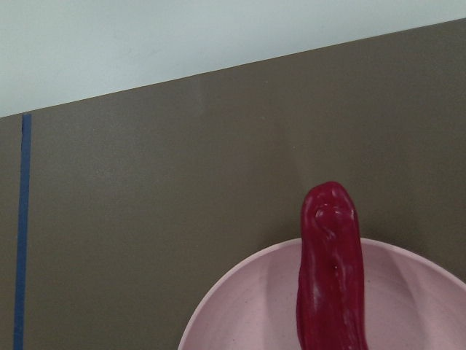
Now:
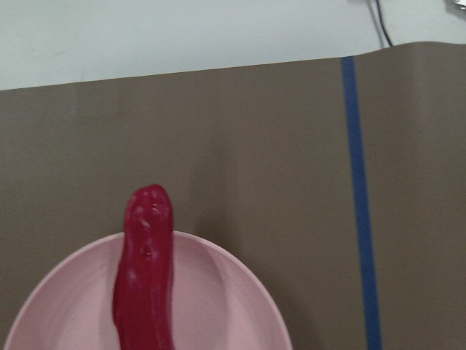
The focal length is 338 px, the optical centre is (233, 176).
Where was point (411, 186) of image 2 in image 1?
out of view
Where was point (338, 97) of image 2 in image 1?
out of view
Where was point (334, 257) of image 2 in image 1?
out of view
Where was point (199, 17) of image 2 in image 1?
out of view
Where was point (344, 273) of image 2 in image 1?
out of view
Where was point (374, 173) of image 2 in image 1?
out of view
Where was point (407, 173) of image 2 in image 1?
out of view
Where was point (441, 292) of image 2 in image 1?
out of view
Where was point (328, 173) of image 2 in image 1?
out of view
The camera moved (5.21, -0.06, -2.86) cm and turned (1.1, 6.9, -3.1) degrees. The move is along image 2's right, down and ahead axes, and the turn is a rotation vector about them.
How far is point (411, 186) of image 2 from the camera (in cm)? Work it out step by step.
Same point in image 1: out of view, so can't triangulate
Depth by eye ≈ 24.9 cm
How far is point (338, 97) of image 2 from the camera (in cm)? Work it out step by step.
Same point in image 1: out of view, so can't triangulate
Depth by eye ≈ 27.0 cm
